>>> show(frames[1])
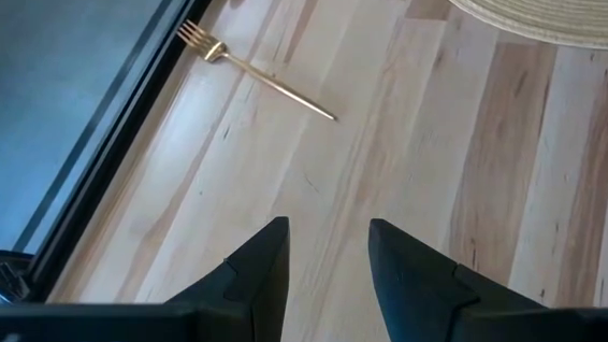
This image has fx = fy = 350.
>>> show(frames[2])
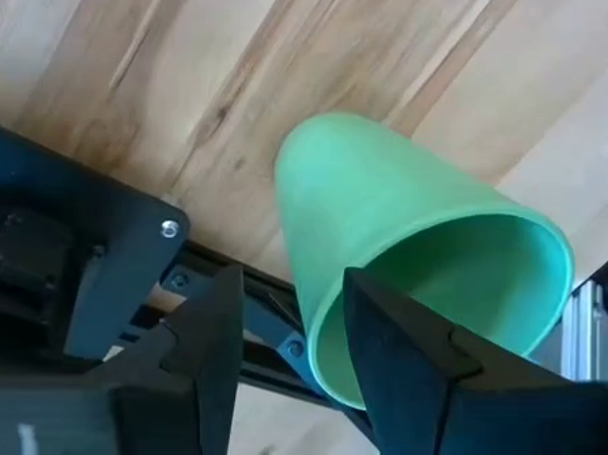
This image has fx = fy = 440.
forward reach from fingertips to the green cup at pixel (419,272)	5.6 cm.
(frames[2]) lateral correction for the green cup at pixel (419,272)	Right.
